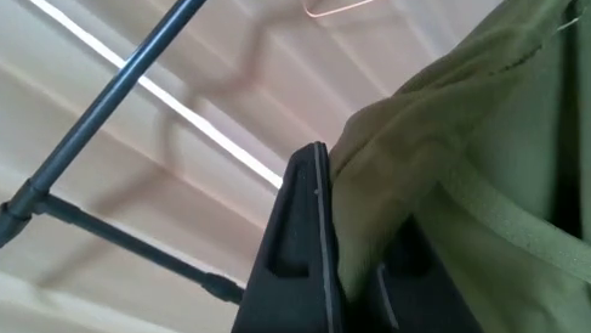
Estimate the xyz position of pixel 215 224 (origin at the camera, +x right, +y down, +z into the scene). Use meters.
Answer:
(-0.163, 0.116, 0.807)

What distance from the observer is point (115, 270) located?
745 millimetres

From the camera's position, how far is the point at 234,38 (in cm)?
64.6

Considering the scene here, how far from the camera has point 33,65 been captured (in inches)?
21.92

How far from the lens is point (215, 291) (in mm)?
601

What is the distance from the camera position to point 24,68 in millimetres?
563

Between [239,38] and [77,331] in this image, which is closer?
[239,38]

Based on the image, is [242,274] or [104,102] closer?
[104,102]

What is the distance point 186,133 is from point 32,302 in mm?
412

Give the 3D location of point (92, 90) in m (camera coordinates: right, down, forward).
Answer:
(-0.297, -0.111, 0.588)

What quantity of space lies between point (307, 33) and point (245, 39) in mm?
110

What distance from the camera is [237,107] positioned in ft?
2.271

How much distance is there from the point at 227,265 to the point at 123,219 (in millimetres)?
240

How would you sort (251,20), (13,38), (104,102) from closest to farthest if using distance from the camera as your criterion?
(104,102) → (13,38) → (251,20)

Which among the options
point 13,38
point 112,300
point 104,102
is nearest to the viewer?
point 104,102

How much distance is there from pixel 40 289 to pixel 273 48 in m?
0.563

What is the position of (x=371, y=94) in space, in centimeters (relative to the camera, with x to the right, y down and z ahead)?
(15.2, -14.6, 80.6)

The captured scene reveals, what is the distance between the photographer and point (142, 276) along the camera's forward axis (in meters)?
0.778

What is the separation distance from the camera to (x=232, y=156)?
712mm

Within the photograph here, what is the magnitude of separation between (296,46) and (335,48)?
3.52 inches

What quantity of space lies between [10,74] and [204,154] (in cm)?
29.5

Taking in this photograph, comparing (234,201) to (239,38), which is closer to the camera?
(239,38)

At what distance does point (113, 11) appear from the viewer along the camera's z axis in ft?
1.826
